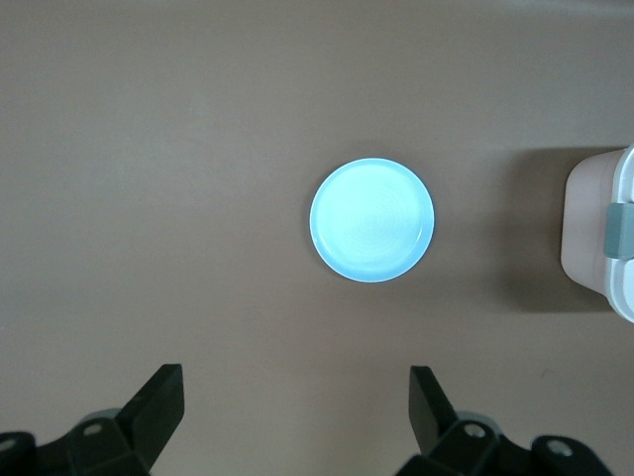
The point at (468, 37) appears at a camera distance of 22 in.
Looking through the camera, the point at (411, 110) is about 22 in away.
The camera's distance to the point at (547, 386) comes out to 25 in.
Of the point at (601, 239) and the point at (396, 187), the one sitting further away is the point at (396, 187).
The 3D distance between the point at (396, 187) and the point at (547, 386) comes to 16 in.
The distance from the point at (104, 158) to the point at (539, 89) is 26 in.
